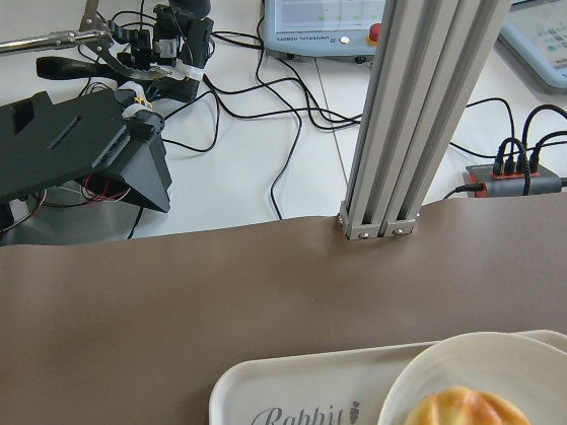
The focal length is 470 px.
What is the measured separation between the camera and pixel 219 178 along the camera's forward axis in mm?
622

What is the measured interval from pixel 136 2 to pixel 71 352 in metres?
0.674

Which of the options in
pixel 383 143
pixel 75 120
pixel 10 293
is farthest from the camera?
pixel 75 120

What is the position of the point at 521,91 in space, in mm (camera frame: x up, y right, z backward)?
(179, 353, -707)

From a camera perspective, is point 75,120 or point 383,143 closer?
point 383,143

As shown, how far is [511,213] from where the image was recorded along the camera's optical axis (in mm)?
464

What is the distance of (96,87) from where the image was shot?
2.331 feet

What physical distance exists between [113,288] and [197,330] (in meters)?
0.089

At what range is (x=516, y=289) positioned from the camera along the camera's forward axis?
42.1 cm

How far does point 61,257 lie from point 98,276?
45mm

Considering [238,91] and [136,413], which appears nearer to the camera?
[136,413]

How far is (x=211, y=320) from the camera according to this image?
1.329 feet

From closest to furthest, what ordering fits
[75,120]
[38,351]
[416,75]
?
[416,75] < [38,351] < [75,120]

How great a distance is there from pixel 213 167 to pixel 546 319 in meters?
0.418

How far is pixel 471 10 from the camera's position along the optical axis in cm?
25.7

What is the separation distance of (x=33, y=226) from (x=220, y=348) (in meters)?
0.330

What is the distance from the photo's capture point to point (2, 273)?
426 mm

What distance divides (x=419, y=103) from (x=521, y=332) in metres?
0.213

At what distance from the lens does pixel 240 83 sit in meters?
0.721

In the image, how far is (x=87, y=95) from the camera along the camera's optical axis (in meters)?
0.532

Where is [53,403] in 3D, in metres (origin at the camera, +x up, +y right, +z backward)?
(-0.152, -0.184, -0.367)

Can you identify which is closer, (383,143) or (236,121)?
(383,143)

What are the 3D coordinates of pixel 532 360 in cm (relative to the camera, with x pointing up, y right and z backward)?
(-11.5, 19.2, -36.7)
